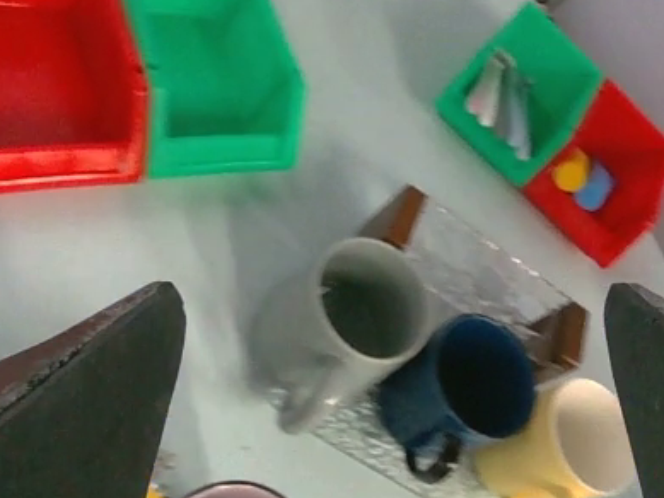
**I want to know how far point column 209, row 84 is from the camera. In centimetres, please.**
approx. 61.9 cm

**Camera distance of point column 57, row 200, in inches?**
approx. 20.4 in

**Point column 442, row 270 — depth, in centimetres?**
approx. 65.3 cm

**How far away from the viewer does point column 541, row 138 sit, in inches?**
approx. 29.9 in

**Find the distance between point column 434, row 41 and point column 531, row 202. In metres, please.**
approx. 0.220 m

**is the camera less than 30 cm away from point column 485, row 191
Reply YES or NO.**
NO

